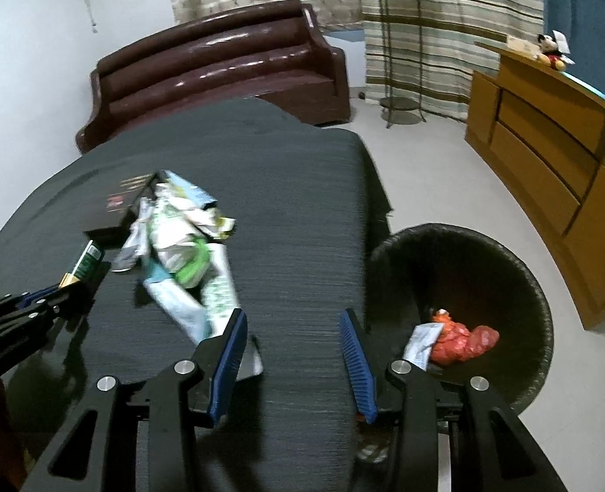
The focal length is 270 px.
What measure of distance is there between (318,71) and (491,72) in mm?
1221

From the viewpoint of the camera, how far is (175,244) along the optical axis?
0.140 m

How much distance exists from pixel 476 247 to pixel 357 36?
2162 mm

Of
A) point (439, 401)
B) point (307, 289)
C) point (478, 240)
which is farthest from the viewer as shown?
point (478, 240)

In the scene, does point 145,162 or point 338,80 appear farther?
point 338,80

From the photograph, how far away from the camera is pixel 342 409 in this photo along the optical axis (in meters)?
0.103

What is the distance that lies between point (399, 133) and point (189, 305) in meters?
1.727

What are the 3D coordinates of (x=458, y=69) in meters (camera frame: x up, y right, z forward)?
(1.218, 1.087, 1.332)

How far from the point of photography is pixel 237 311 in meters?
0.108

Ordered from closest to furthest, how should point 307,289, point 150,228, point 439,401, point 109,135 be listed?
1. point 439,401
2. point 307,289
3. point 150,228
4. point 109,135

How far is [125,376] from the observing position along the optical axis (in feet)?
0.386

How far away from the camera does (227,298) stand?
5.42 inches

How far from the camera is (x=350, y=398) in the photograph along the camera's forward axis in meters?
0.107

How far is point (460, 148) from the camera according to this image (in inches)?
53.21

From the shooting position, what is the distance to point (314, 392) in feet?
0.356

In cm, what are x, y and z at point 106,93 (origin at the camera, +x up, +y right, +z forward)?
(123.0, -154.7, 146.1)

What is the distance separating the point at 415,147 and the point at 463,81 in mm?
746

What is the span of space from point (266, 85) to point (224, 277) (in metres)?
1.752

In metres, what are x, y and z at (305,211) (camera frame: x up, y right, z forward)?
(0.025, 0.002, 0.196)

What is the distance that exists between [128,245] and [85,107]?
2.314m

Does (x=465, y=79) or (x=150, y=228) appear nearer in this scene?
(x=150, y=228)

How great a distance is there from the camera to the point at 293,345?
126 mm
